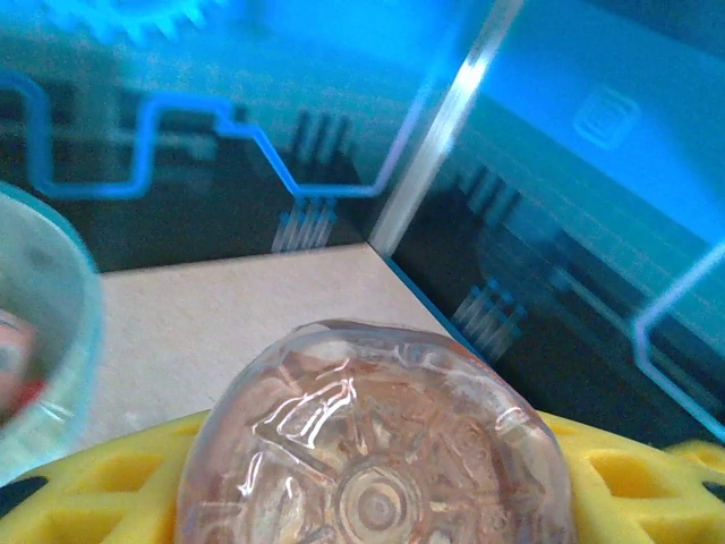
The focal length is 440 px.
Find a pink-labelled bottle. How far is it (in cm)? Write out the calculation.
Pixel: (360, 433)
Edge pixels: (201, 432), (551, 432)
Apparent span = 551 − 201 = 350 px
Real span ≈ 5.4 cm
Depth = focal length × real span / apparent span = 440 × 5.4 / 350 = 6.8 cm
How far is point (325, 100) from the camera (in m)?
0.701
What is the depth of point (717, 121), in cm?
57.8
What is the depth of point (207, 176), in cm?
66.9
